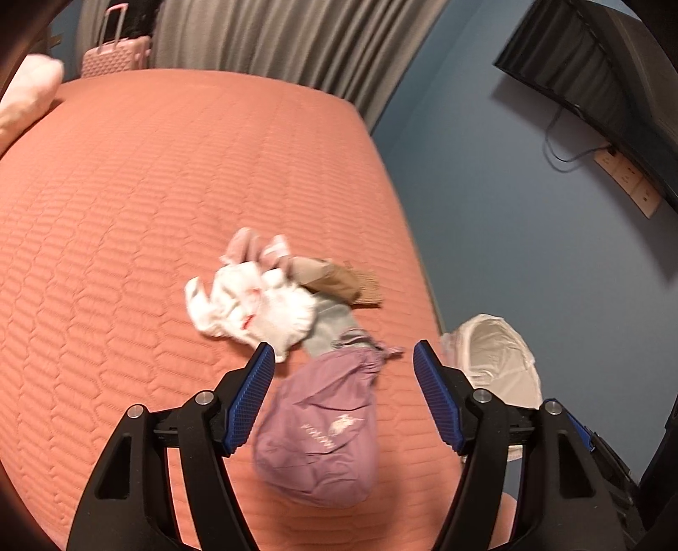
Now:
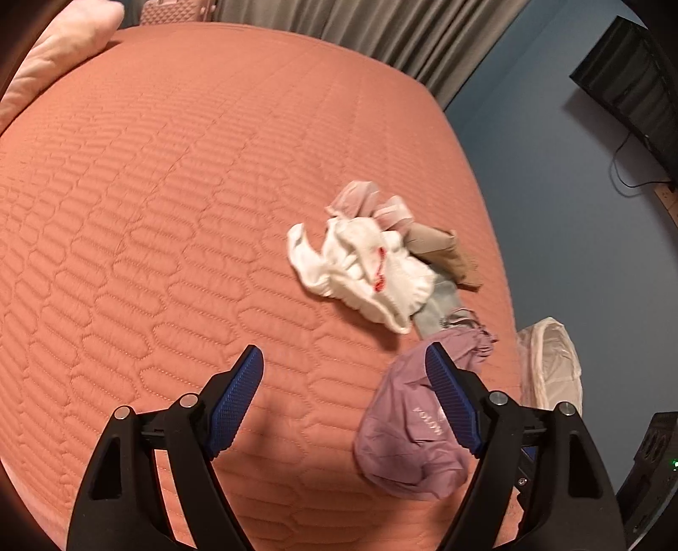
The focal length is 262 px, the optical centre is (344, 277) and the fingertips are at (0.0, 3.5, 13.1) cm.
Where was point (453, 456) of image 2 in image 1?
[349, 467]
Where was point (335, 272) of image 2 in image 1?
[216, 317]
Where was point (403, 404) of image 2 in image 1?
[293, 422]
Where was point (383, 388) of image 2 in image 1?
[272, 409]
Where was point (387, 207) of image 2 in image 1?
[270, 247]
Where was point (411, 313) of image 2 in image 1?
[294, 341]
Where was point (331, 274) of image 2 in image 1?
[215, 318]
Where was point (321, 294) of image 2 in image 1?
[213, 335]
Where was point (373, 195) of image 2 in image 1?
[255, 240]
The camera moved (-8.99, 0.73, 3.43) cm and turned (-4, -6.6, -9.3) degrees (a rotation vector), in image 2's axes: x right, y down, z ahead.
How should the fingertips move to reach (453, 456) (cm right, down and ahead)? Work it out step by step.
Same point in image 1: (349, 467)
Lens distortion: too large to triangulate
Estimated depth ~ 17.0 cm
Right of the camera ~ 9.2 cm
Down from the camera ~ 15.2 cm
From the fingertips = (right, down, depth) - fingertips = (9.2, 15.2, 17.0) - (0.0, 3.5, 13.1) = (9.2, 11.7, 3.9) cm
Between the fingers? no
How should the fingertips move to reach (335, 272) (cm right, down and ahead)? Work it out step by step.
Same point in image 1: (216, 317)
Lens distortion: too large to triangulate
Estimated depth ~ 20.6 cm
Right of the camera = (x - centre x) * depth / focal length = (335 - 344) * 20.6 / 262 = -0.7 cm
Down from the camera = (y - centre y) * depth / focal length = (272 - 277) * 20.6 / 262 = -0.4 cm
From the fingertips = (right, down, depth) - fingertips = (-0.7, -0.4, 20.6) - (0.0, 3.5, 13.1) = (-0.7, -3.9, 7.5) cm
Between the fingers? no
